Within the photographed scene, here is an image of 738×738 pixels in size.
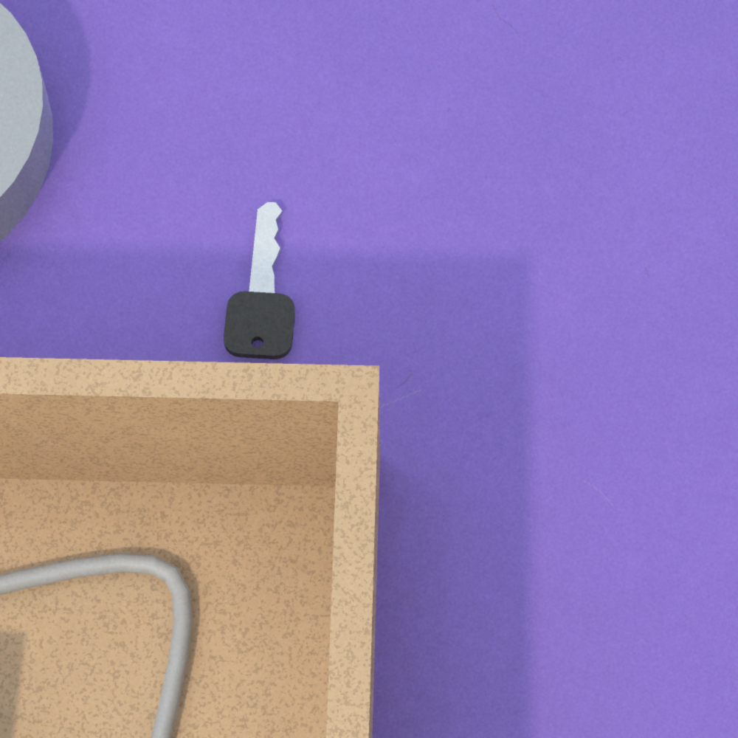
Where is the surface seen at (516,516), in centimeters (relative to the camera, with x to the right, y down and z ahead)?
(4.7, 4.7, 67.4)

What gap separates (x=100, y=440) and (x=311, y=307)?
96mm

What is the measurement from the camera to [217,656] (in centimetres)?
65.4

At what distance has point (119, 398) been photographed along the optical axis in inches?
24.06

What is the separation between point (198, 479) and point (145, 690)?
0.226 feet

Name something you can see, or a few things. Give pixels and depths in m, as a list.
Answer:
- key [261,300]: 0.701 m

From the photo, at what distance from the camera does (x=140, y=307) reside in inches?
27.70

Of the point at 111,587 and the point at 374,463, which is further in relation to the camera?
the point at 111,587

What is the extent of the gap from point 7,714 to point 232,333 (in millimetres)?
143

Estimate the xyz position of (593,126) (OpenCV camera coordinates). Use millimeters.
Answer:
(77, -83, 729)

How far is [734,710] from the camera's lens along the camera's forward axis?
649 millimetres

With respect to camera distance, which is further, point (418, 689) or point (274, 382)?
point (418, 689)

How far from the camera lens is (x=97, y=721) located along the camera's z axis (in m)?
0.646

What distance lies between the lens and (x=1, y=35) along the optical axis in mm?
717

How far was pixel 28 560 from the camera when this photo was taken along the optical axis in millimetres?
666

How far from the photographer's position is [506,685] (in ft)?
2.141

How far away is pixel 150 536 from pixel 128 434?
1.80 inches

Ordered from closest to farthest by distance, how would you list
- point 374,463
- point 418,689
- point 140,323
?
point 374,463 < point 418,689 < point 140,323
